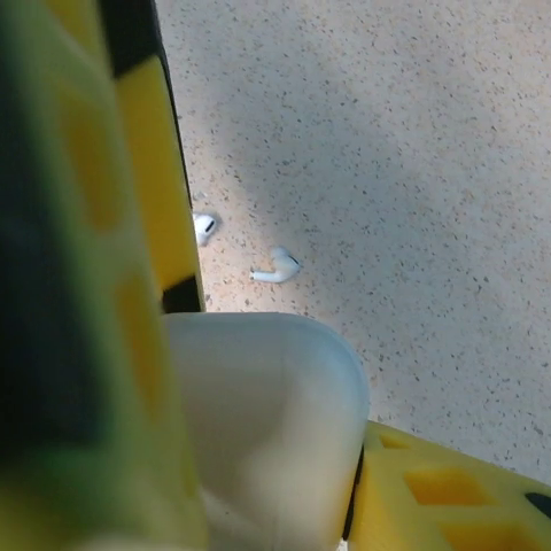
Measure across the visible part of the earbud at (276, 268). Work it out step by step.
Real size ~ 2.5 cm
Edges: (264, 281), (290, 255)
Size in pixels = sqrt((290 - 264)**2 + (281 - 255)**2) = 37 px
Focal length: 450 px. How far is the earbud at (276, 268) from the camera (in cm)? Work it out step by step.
Depth = focal length * real size / size in pixels = 450 * 2.5 / 37 = 30.4 cm
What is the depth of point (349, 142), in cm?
34.4
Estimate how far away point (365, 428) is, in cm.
8.2
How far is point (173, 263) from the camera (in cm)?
9.6
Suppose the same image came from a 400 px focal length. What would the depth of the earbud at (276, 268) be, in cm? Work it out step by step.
Depth = focal length * real size / size in pixels = 400 * 2.5 / 37 = 27.0 cm
